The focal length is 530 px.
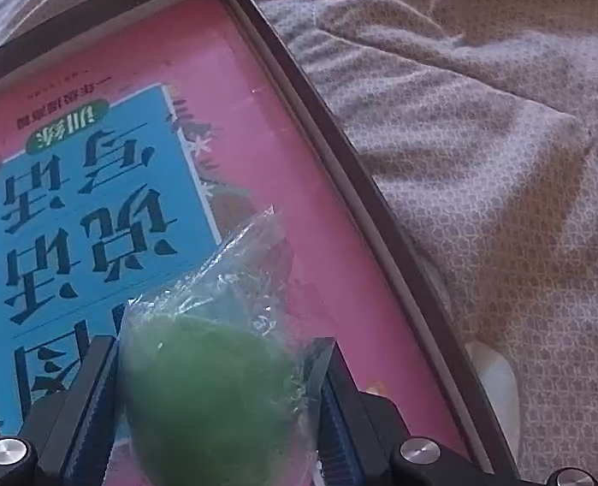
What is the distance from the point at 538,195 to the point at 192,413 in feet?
0.466

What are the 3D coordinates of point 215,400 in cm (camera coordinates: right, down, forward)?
(-1.6, 3.0, 9.8)

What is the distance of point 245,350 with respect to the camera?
10.0 cm

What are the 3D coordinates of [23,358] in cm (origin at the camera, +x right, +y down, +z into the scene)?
(-11.0, 4.9, 19.0)

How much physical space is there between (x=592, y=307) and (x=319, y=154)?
0.392 ft

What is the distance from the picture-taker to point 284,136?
219mm

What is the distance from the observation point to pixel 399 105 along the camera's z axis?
214mm

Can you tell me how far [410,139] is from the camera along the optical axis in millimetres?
204

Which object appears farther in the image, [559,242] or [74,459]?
[559,242]

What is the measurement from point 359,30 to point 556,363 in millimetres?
173

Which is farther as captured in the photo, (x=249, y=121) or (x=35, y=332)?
(x=249, y=121)

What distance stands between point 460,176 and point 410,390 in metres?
0.079

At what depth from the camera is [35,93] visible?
0.271 m

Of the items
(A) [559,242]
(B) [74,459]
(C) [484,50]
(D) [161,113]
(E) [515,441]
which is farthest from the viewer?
(D) [161,113]

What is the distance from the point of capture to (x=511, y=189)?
0.180 metres

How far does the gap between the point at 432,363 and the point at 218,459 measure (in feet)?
0.279

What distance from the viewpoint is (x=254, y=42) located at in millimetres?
252

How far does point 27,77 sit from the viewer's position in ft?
0.911

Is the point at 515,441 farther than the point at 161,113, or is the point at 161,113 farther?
the point at 161,113

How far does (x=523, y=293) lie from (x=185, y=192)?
13.8 cm

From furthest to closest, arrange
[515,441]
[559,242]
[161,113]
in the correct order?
[161,113]
[559,242]
[515,441]

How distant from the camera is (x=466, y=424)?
14.5 centimetres

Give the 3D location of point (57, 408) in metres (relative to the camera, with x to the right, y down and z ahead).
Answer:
(-0.044, 0.032, 0.088)
